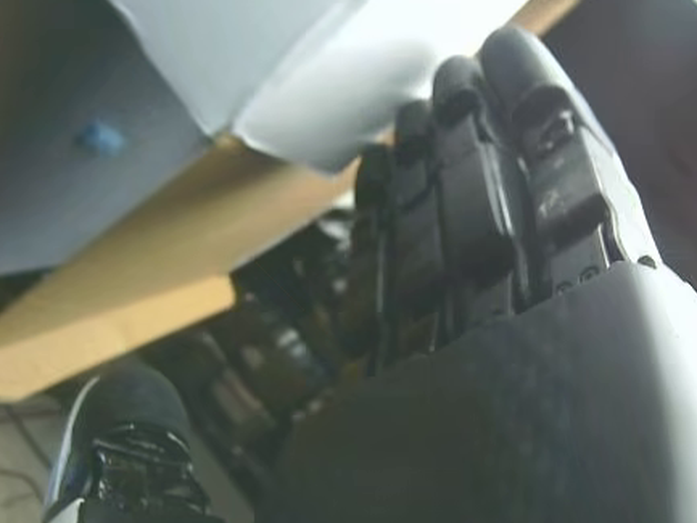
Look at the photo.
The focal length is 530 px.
1. What's the range from the camera to the spot at pixel (x=60, y=168)? I need it in m. A rough figure will do.
Estimated at 0.41 meters.
2. Depth of the spot at pixel (x=282, y=10) from the viewer? I need it in m. A rough figure will do.
Depth: 0.13 meters.
3. How much distance separates the camera from the spot at pixel (x=187, y=61)? I need it in m. A rough figure will do.
The depth is 0.14 meters.
4. camera to the spot at pixel (x=226, y=45) distance pls
I need it in m. A rough figure will do.
Looks like 0.14 meters.
